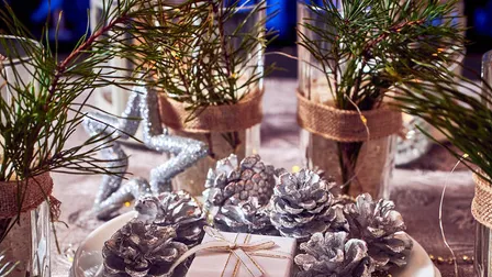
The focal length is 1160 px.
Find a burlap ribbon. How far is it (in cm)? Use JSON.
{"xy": [347, 121], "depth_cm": 98.5}
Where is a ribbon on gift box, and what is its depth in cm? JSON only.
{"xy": [231, 266], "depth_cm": 79.3}
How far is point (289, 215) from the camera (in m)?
0.854
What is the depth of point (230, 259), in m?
0.801
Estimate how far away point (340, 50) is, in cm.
94.9
